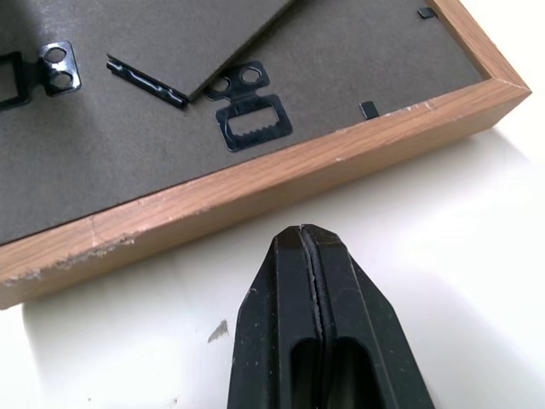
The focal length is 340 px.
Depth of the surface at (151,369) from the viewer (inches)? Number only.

4.0

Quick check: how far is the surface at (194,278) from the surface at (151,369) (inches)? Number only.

1.2

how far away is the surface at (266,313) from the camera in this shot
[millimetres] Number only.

64

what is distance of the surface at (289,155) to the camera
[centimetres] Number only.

10.5

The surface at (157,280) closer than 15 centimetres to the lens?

Yes

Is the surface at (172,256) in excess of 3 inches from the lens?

Yes

